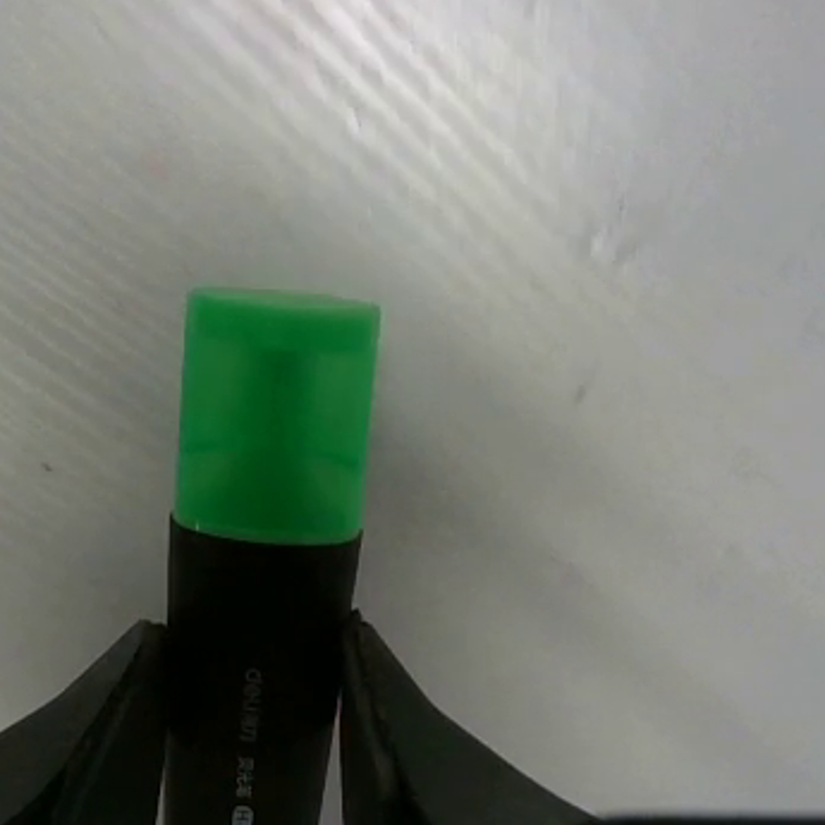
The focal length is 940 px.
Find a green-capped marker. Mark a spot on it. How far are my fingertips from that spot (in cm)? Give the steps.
Where the fingertips would meet: at (255, 647), depth ≈ 14.9 cm
Green-capped marker: at (276, 362), depth ≈ 12.2 cm
Ahead = object depth − fingertip depth = 12.2 − 14.9 = -2.7 cm
Right of the fingertips ≈ 0.4 cm
Down from the fingertips ≈ -4.0 cm
Distance = √(ahead² + right² + down²) = √((-2.7)² + 0.4² + (-4.0)²) = 4.8 cm
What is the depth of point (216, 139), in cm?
14.6
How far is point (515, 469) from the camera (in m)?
0.16
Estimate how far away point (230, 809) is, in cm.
14.6
